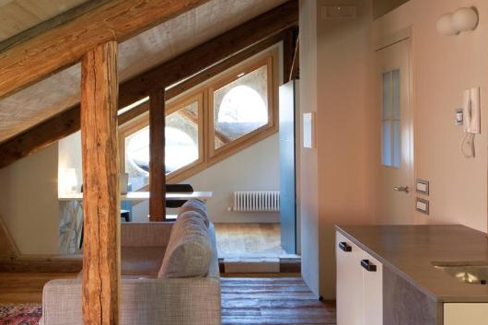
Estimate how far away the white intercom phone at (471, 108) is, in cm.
325.2
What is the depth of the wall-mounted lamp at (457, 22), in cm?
331.2
